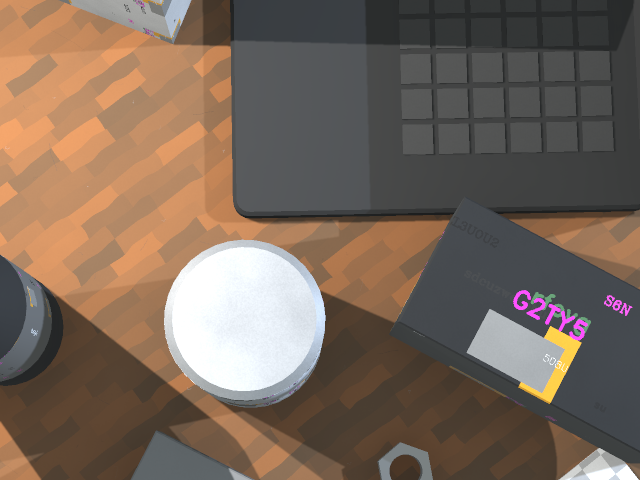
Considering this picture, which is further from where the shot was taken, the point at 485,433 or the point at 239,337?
the point at 485,433

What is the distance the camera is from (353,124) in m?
0.845

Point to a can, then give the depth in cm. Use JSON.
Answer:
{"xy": [245, 323], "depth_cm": 73.2}

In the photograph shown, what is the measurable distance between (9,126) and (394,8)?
0.214 metres

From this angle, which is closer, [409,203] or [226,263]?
[226,263]

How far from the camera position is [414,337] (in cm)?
79.1

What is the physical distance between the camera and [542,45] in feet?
2.796

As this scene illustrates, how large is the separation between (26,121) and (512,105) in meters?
0.258

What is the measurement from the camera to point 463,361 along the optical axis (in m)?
0.780

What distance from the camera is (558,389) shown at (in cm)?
76.2

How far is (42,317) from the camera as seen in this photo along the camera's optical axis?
2.531 ft

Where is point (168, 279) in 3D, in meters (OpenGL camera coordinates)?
(-0.080, -0.021, -0.845)

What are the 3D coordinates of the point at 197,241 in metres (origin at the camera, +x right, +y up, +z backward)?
(-0.065, -0.001, -0.848)

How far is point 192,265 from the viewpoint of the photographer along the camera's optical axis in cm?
73.7

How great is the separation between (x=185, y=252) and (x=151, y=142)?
6.2 cm

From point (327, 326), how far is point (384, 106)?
0.393 feet

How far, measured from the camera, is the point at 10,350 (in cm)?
72.5
